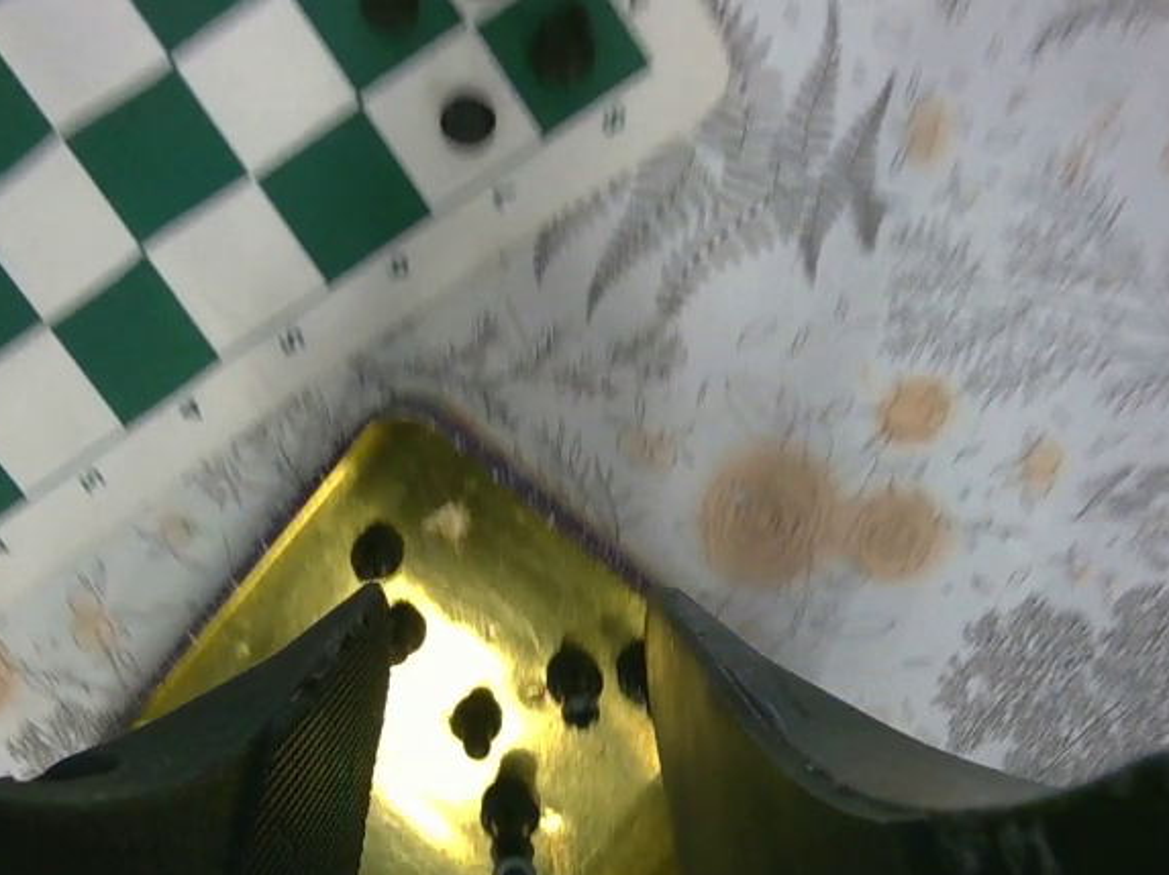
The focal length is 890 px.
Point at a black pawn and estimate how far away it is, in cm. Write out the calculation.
Position in the image: (562, 49)
Edge pixels: (529, 44), (594, 44)
Apparent size = 594 - 529 = 65 px
Real size ≈ 1.8 cm
Distance from the camera = focal length × real size / apparent size = 890 × 1.8 / 65 = 24.6 cm
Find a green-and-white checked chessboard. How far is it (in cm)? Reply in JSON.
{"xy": [117, 202], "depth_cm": 24.8}
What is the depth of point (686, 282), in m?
0.26
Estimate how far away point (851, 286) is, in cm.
26.2
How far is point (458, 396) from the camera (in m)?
0.26
